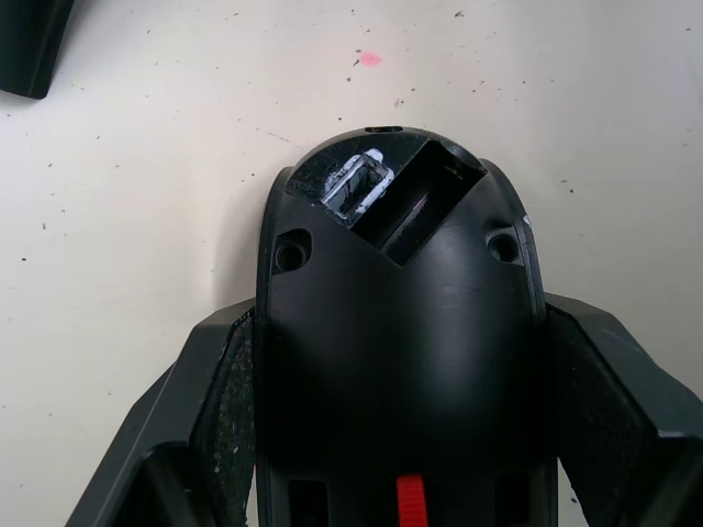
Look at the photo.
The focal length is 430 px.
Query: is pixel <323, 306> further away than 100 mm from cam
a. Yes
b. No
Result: b.
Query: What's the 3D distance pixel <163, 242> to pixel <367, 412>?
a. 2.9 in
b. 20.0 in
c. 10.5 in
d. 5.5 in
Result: a.
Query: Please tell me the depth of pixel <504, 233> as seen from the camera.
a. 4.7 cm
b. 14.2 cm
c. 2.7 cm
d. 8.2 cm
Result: d.
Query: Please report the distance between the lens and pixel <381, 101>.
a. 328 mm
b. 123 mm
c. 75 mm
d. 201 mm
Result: b.
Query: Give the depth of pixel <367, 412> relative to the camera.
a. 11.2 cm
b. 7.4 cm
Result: b.
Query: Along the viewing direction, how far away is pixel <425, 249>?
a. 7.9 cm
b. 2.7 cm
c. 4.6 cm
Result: a.
